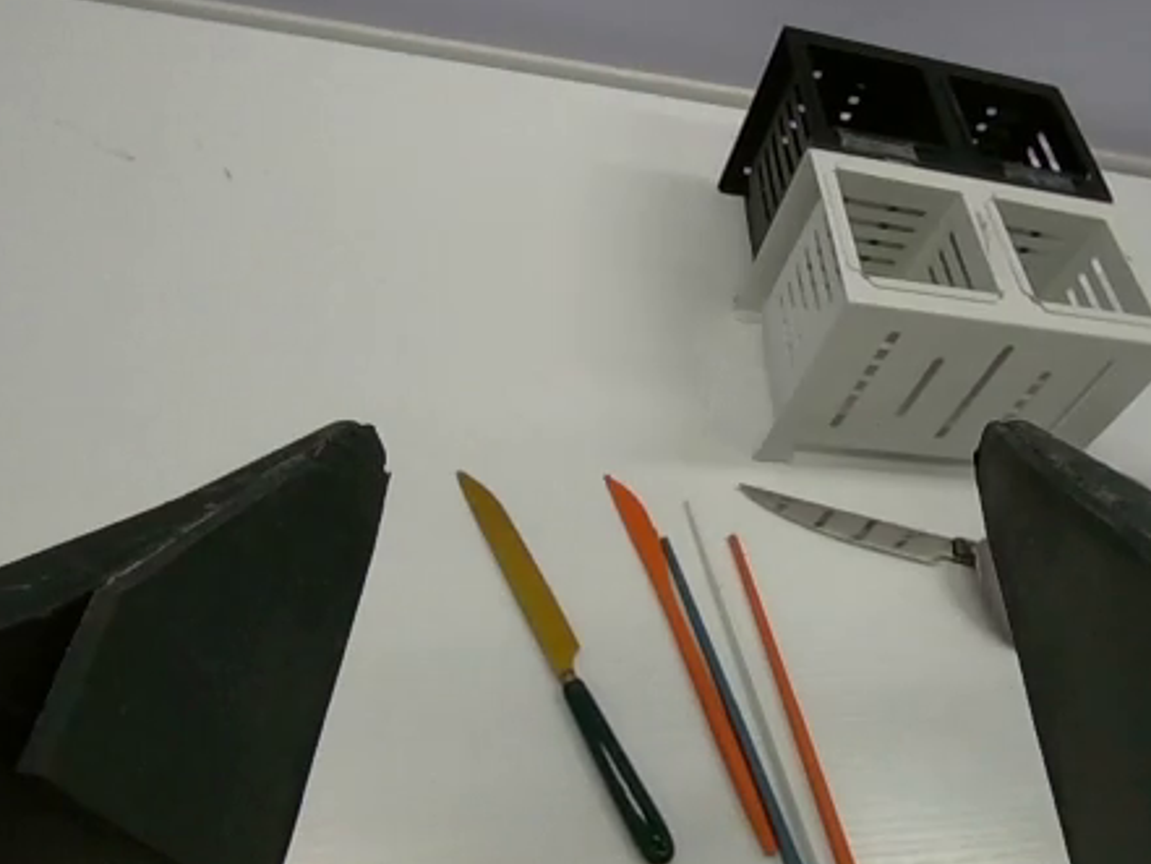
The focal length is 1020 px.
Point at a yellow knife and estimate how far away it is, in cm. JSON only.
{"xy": [533, 593], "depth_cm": 45.5}
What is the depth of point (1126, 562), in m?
0.09
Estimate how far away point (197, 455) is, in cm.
45.1
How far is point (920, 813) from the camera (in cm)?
44.7
